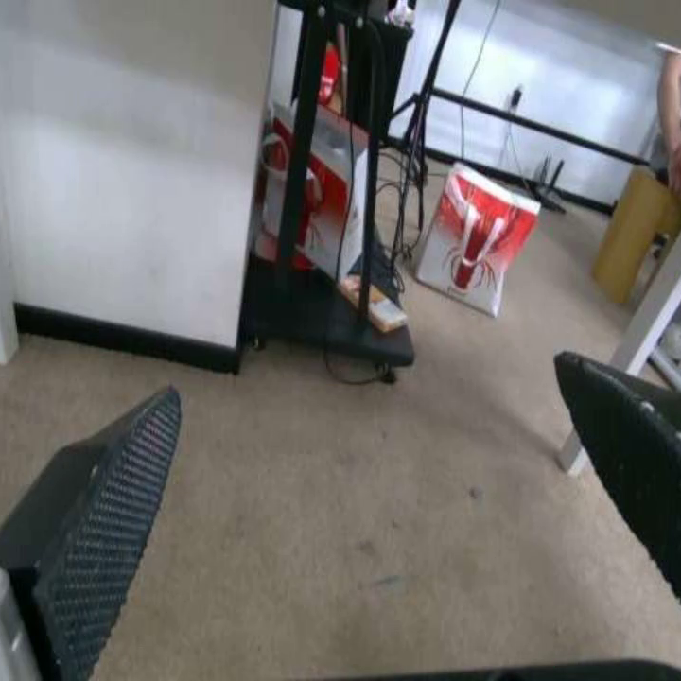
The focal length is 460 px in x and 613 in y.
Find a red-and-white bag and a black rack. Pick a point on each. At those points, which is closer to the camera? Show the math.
Red-and-white bag: pixel (482, 223), depth ≈ 139.1 cm
Black rack: pixel (289, 304), depth ≈ 107.2 cm
Compare the depths: 107.2 < 139.1
Closer to the camera: black rack
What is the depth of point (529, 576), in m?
0.81
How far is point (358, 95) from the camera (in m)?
1.03
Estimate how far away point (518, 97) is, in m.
2.65
